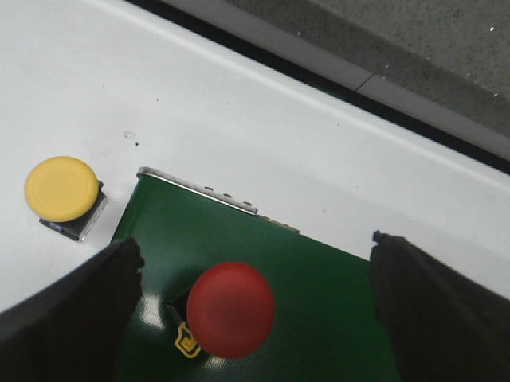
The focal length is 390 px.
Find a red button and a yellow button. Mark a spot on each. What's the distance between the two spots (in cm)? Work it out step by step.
Red button: at (231, 302), depth ≈ 17.5 cm
Yellow button: at (60, 186), depth ≈ 22.3 cm
Offset across the image ≈ 11.1 cm
Depth offset = 22.3 − 17.5 = 4.8 cm
Total distance = √(offset across the image² + depth offset²) = √(11.1² + 4.8²) = 12.1 cm
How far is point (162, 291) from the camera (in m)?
0.229
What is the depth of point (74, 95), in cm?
31.5
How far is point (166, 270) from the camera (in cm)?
23.3
